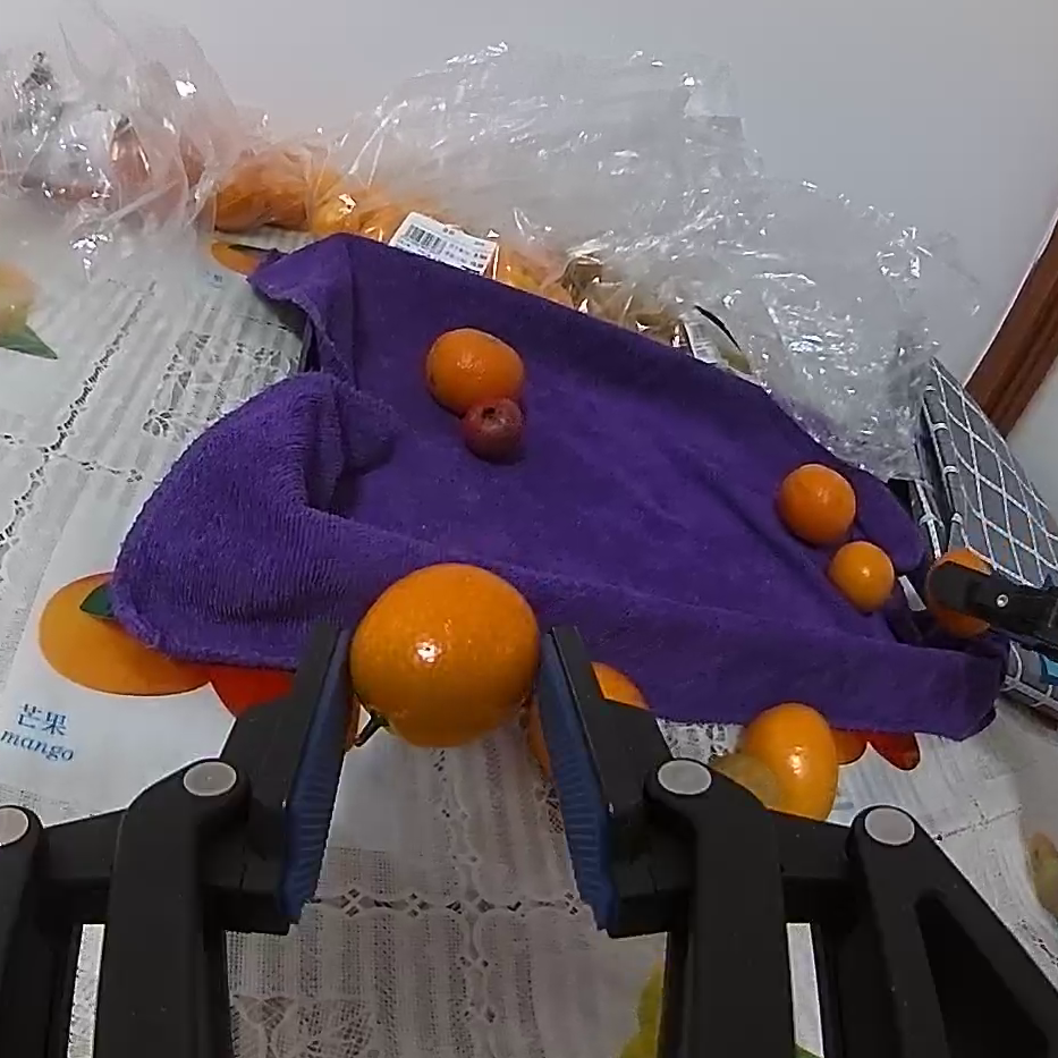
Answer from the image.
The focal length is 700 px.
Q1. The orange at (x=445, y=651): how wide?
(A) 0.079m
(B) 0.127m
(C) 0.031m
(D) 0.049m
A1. C

